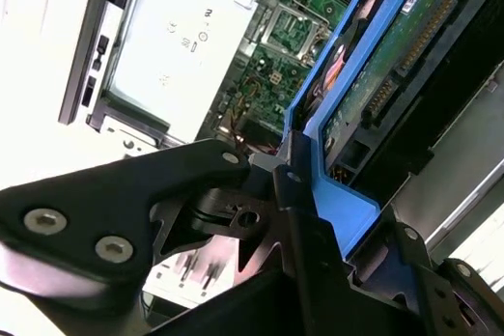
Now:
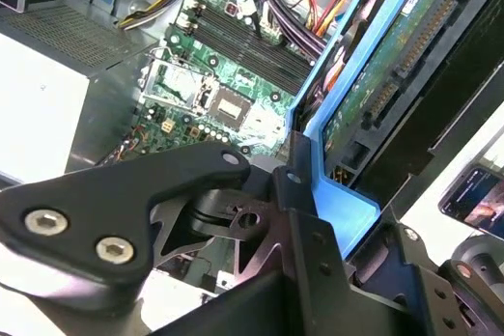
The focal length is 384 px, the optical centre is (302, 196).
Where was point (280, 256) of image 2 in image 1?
on the gripper
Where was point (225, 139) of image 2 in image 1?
hidden
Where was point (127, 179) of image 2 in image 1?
on the gripper
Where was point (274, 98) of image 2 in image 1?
hidden
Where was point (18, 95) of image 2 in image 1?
[180, 19]
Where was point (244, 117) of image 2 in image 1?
hidden
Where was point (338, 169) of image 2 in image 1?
moved
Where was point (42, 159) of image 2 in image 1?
[190, 92]
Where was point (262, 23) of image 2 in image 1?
out of view
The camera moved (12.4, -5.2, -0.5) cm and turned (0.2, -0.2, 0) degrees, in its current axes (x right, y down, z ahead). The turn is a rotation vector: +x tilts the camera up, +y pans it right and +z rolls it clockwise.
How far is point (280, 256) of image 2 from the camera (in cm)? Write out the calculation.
In image 1: it moves with the camera, so can't triangulate
Estimated depth ~ 9.0 cm
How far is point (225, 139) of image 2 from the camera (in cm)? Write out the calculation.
In image 1: hidden, so can't triangulate
Estimated depth ~ 44.1 cm
